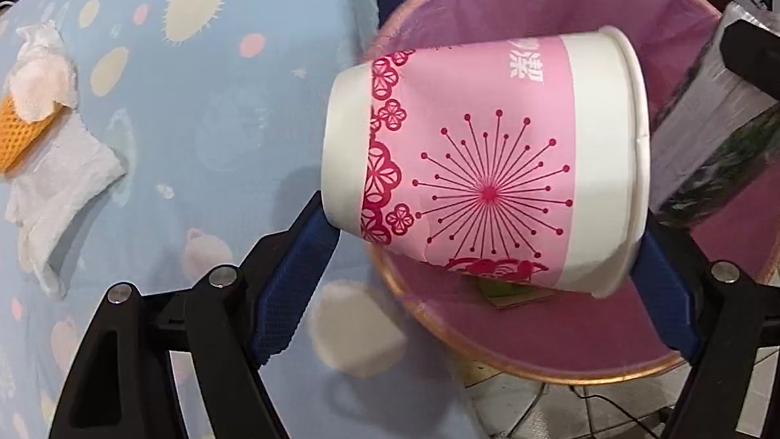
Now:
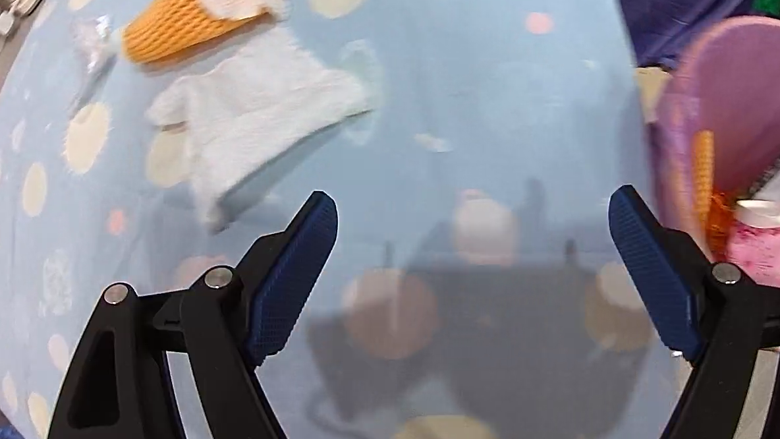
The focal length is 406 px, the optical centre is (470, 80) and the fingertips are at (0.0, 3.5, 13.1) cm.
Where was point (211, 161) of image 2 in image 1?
[33, 244]
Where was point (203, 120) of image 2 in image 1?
[27, 212]
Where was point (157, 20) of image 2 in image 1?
out of view
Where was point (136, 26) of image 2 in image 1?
out of view
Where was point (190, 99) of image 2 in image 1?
[19, 198]
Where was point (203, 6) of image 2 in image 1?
[20, 115]
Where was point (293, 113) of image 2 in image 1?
[72, 191]
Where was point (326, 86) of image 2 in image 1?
[92, 160]
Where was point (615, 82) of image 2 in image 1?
[326, 83]
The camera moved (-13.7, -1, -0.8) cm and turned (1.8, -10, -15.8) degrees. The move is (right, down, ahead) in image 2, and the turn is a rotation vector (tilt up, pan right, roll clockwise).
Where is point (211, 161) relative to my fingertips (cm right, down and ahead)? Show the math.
Match in image 1: (33, 244)
Lens distortion: too large to triangulate
Depth by eye ~ 17.5 cm
Right of the camera ~ -13.3 cm
Down from the camera ~ 4.2 cm
From the fingertips = (right, down, depth) - fingertips = (-13.3, 4.2, 17.5) - (0.0, 3.5, 13.1) = (-13.3, 0.7, 4.4) cm
If I closed now, would that point be between the fingertips? no
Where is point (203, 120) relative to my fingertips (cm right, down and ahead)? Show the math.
Match in image 1: (27, 212)
Lens distortion: too large to triangulate
Depth by eye ~ 18.9 cm
Right of the camera ~ -14.8 cm
Down from the camera ~ 2.2 cm
From the fingertips = (right, down, depth) - fingertips = (-14.8, 2.2, 18.9) - (0.0, 3.5, 13.1) = (-14.8, -1.3, 5.8) cm
If I closed now, would that point be between the fingertips? no
